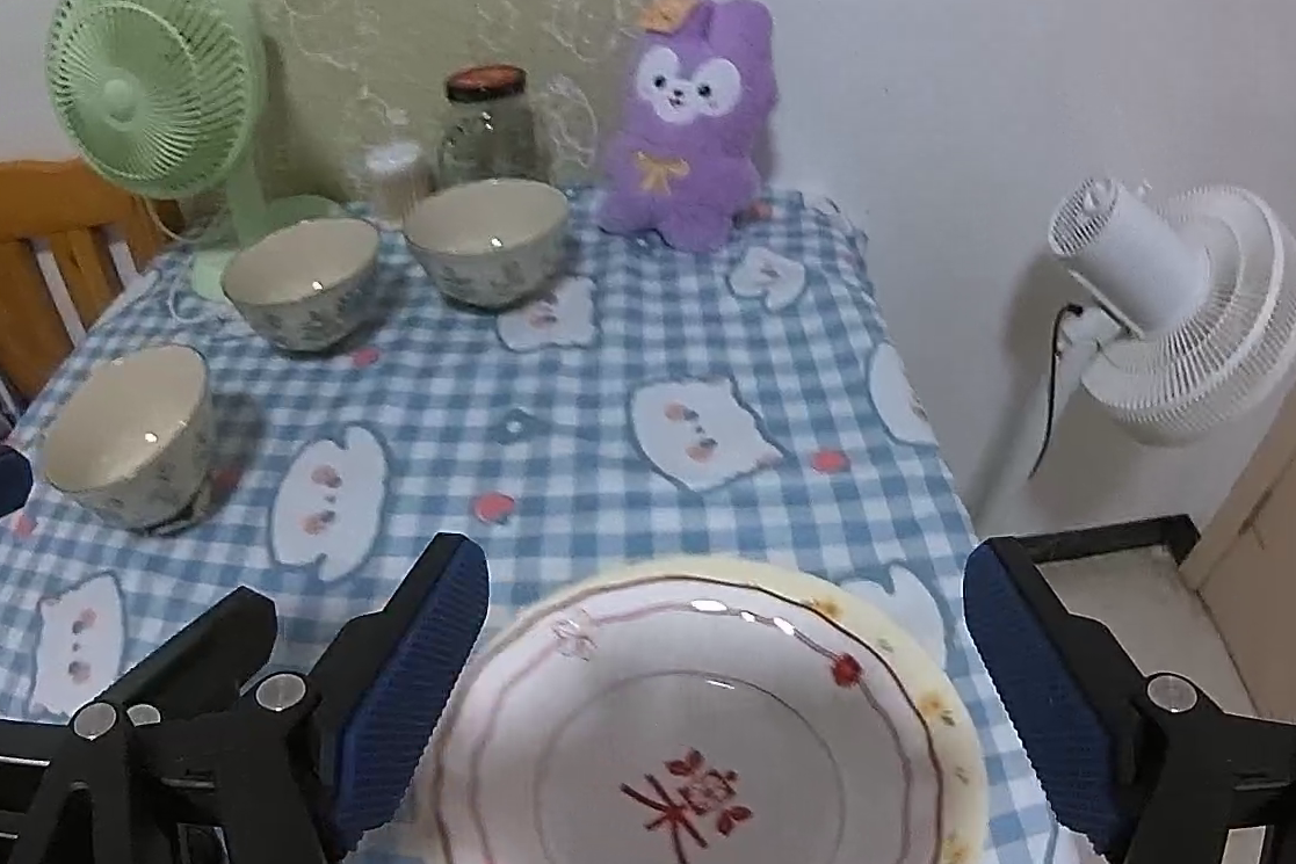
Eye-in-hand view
Input: From the camera's view, the green fan at <152, 42> is on which side of the purple plush toy: right or left?
A. right
B. left
Output: B. left
Input: Looking from the camera, should the label 'the white fan at <1190, 329> is on the right of the green fan at <152, 42>' be rejected?
A. no
B. yes
Output: A. no
Input: Of the green fan at <152, 42> and the white fan at <1190, 329>, is the white fan at <1190, 329> the one that isn't nearer the camera?
A. yes
B. no
Output: A. yes
Input: If both were the same real size, which would look bigger in the photo: the purple plush toy or the green fan at <152, 42>?
A. the purple plush toy
B. the green fan
Output: B. the green fan
Input: Always grabbing the leftmost remaining item in view, which of the white fan at <1190, 329> or the purple plush toy gets picked second?
A. the white fan
B. the purple plush toy
Output: A. the white fan
